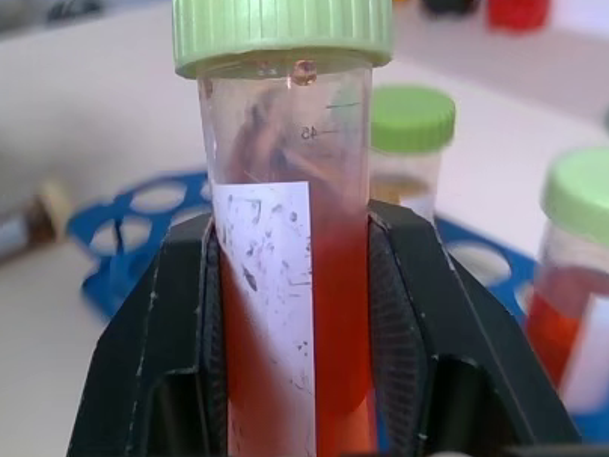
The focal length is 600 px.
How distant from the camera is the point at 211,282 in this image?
7.7 centimetres

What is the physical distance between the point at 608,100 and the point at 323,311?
49.5 centimetres

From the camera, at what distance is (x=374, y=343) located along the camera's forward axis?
0.09m

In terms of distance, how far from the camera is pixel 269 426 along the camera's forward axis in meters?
0.09

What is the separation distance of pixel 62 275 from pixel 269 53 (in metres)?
0.27

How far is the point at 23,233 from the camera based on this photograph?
313mm

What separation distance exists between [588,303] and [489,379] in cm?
11.6

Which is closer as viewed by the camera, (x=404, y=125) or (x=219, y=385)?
(x=219, y=385)

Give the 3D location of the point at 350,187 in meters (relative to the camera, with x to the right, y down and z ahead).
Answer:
(0.006, -0.006, 0.083)

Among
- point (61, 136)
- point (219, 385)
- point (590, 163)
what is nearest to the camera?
point (219, 385)

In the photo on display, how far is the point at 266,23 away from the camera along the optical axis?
73 mm

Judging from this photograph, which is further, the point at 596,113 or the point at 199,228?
the point at 596,113

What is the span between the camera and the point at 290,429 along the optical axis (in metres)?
0.09

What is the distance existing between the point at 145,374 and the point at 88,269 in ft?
0.88

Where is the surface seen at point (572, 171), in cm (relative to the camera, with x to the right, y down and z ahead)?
(7.1, -1.5, 16.8)

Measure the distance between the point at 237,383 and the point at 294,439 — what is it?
0.01 meters

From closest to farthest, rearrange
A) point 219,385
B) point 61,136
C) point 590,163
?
point 219,385
point 590,163
point 61,136

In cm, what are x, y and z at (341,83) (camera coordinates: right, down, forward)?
(0.5, -1.9, 8.0)

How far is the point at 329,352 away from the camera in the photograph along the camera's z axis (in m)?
0.09

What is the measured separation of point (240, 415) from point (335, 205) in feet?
0.12

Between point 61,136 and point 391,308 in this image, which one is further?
point 61,136

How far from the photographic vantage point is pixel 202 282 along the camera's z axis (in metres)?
0.07

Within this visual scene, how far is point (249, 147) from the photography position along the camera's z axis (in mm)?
80
